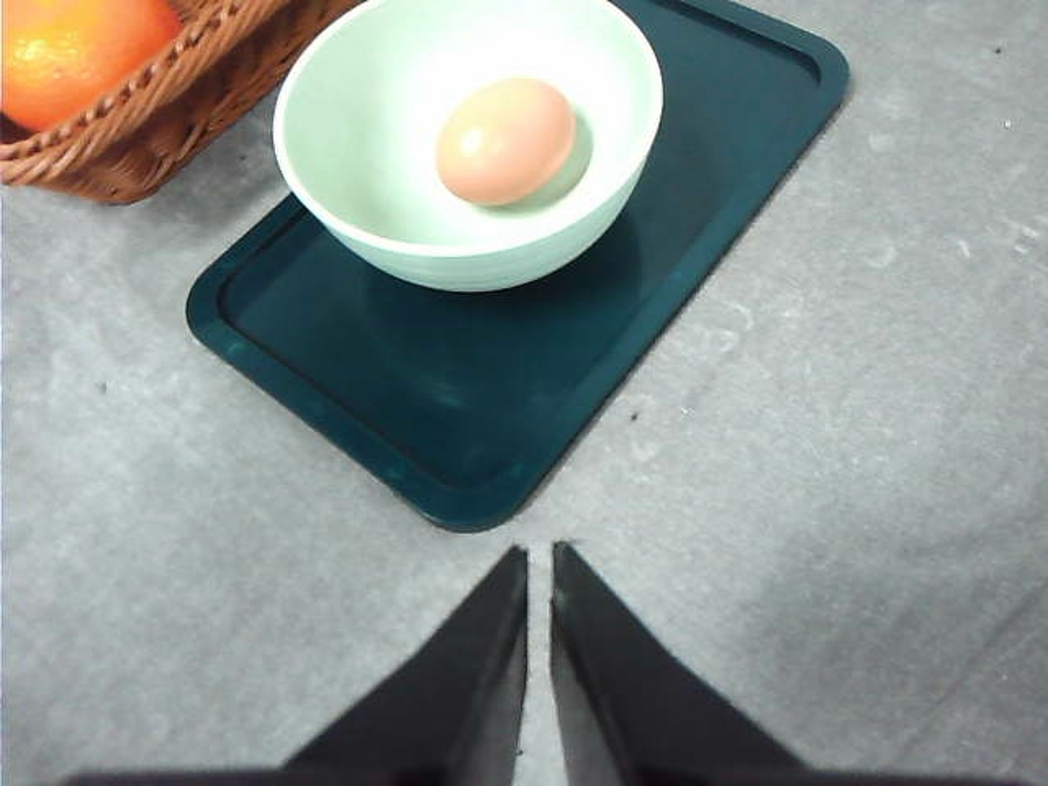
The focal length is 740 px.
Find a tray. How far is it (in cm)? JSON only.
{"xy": [493, 395], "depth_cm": 27.2}
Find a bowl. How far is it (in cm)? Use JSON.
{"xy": [467, 230], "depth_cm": 29.9}
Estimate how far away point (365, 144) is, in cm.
29.1
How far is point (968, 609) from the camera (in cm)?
23.2
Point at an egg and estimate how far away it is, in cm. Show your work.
Pixel: (505, 143)
Endpoints: (442, 183), (566, 100)
Size in the image = √((566 - 442)² + (183 - 100)²) = 149 px
True size ≈ 5.6 cm
Depth = focal length × true size / size in the image = 740 × 5.6 / 149 = 27.8 cm
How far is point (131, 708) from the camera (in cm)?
23.7
